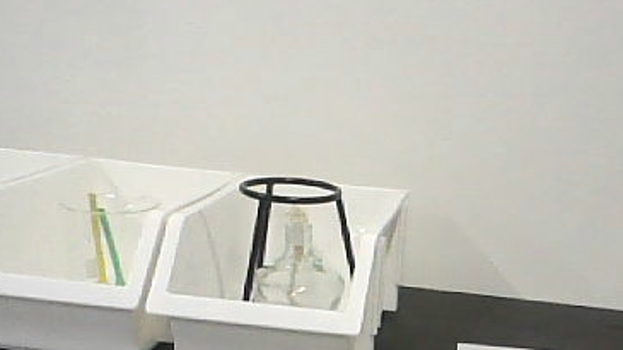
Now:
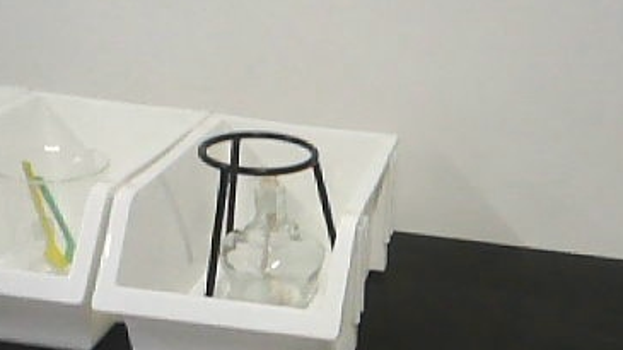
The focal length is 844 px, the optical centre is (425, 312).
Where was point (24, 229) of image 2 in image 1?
[80, 262]
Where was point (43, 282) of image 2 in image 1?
[103, 290]
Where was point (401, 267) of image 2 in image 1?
[411, 309]
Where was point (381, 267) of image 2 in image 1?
[393, 307]
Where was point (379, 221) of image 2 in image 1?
[392, 263]
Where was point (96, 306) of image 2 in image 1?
[149, 309]
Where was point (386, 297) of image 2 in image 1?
[398, 332]
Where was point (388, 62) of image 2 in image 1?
[399, 134]
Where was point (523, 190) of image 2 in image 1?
[518, 245]
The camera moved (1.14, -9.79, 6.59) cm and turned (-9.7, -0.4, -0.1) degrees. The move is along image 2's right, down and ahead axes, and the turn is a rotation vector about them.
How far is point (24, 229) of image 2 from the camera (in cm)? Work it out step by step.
Match in image 1: (80, 262)
Lens distortion: small
With the camera's turn undone = (80, 262) rotated by (9.7, 0.4, 0.1) degrees = (79, 115)
Shift in y = 115 - 229 = -114 px
Pixels from centre = 115 - 312 = -197 px
Depth = (focal length * move down - pixels from centre * move ahead) / shift = (844 * (-9.79) - (-197) * 6.59) / (-114) = (-8262.76 - (-1298.23)) / (-114) = -6964.53 / (-114) = 61.1 cm
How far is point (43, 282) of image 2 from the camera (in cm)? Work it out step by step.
Match in image 1: (103, 290)
Lens distortion: small
With the camera's turn undone = (103, 290) rotated by (9.7, 0.4, 0.1) degrees = (104, 145)
Shift in y = 145 - 282 = -137 px
Pixels from centre = 145 - 312 = -167 px
Depth = (focal length * move down - pixels from centre * move ahead) / shift = (844 * (-9.79) - (-167) * 6.59) / (-137) = (-8262.76 - (-1100.53)) / (-137) = -7162.23 / (-137) = 52.3 cm
